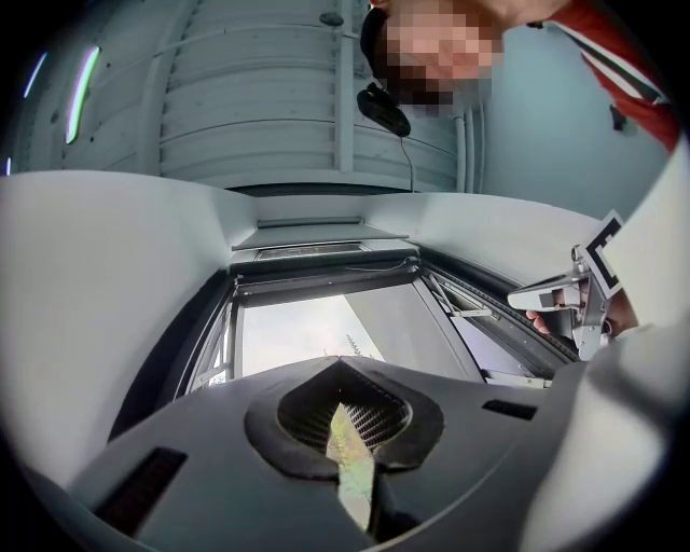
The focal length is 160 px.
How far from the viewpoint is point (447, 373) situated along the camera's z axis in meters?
0.43

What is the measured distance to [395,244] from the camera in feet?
2.60

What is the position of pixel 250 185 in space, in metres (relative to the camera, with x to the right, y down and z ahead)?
(-0.685, -0.661, 1.018)

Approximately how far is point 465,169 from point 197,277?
215.2 centimetres

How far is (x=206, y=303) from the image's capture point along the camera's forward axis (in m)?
0.29

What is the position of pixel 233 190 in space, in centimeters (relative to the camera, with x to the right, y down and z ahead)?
(-81.7, -63.3, 99.3)

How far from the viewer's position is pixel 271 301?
1.614 ft

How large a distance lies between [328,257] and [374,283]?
7.56 inches

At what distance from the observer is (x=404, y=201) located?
2.401 ft

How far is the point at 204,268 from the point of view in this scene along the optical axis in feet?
1.06

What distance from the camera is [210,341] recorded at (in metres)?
0.28

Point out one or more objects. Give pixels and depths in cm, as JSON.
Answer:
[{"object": "dark bar", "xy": [325, 270], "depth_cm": 52.3}]

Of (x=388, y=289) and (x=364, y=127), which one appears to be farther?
(x=364, y=127)

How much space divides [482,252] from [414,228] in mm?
340

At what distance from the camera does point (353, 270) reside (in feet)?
1.79

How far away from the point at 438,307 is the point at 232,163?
5.661ft

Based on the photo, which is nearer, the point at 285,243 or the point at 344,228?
the point at 285,243

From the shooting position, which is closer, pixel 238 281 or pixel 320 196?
pixel 238 281
